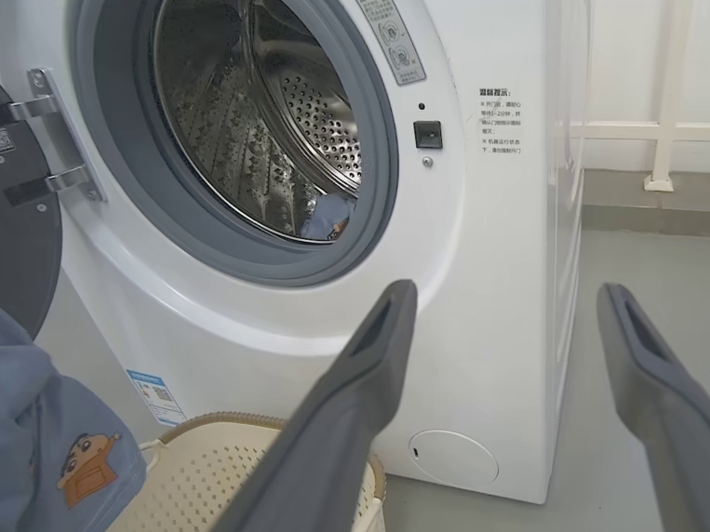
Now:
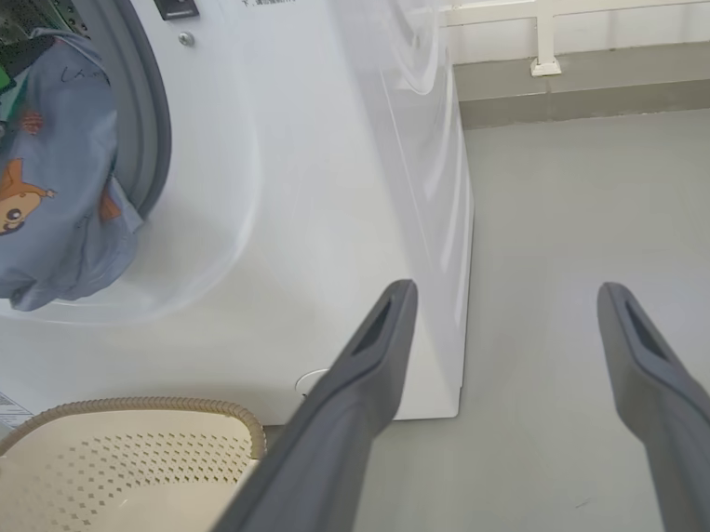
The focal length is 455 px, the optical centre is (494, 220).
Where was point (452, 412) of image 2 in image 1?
[540, 499]
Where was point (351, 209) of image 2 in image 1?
[512, 304]
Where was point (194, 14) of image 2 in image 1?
[439, 147]
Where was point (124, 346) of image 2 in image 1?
[287, 374]
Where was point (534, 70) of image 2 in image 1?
[647, 184]
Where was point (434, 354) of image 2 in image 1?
[542, 442]
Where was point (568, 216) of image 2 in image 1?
[667, 331]
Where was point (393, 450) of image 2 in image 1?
[480, 526]
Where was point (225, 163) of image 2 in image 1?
[422, 249]
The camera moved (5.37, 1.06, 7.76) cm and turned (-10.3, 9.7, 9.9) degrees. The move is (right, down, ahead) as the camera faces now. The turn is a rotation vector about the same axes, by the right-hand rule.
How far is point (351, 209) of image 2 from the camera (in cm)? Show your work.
Same point in image 1: (512, 304)
Lens distortion: small
Corrected for the turn = (512, 304) rotated by (10.3, -9.7, -9.9) degrees = (442, 224)
Parallax in x = 442 - 351 = 91 px
Pixels from centre = 442 - 494 = -52 px
Depth = (focal length * move right - pixels from centre * move ahead) / parallax = (455 * 5.37 - (-52) * 7.76) / 91 = (2443.35 - (-403.52)) / 91 = 2846.87 / 91 = 31.3 cm
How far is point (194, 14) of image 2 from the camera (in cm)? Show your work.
Same point in image 1: (439, 147)
Lens distortion: too large to triangulate
Depth by eye: about 24.8 cm
